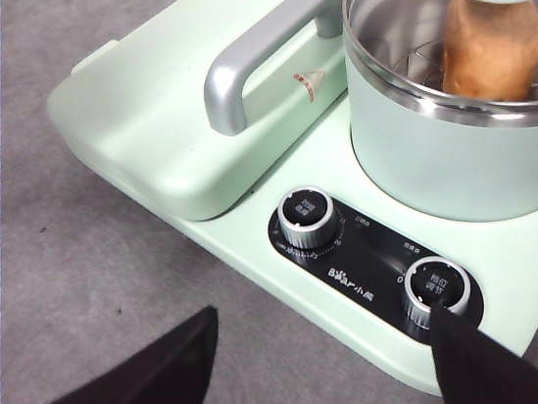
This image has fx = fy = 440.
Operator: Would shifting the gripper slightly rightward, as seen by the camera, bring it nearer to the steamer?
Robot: yes
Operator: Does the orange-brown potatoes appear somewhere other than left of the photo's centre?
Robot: yes
